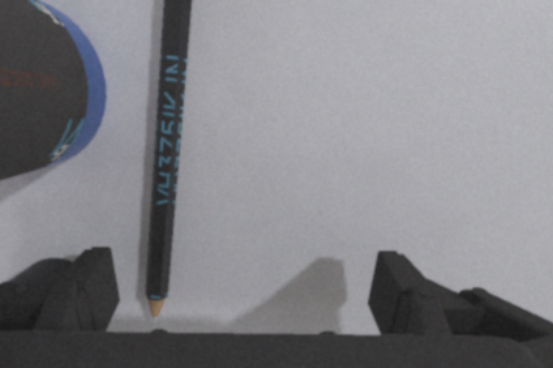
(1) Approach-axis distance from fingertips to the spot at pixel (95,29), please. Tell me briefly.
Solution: About 35 mm along the axis.
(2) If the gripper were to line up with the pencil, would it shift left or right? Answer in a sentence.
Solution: That's left.
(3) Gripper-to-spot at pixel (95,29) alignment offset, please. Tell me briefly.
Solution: 50 mm to the left and 77 mm up, roughly.
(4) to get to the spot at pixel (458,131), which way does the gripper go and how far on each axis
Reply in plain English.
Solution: Looks like 77 mm to the right, 44 mm up and 26 mm forward.
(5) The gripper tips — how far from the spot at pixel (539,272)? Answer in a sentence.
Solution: Distance is 118 mm.
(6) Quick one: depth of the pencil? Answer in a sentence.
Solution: It's 124 mm away.
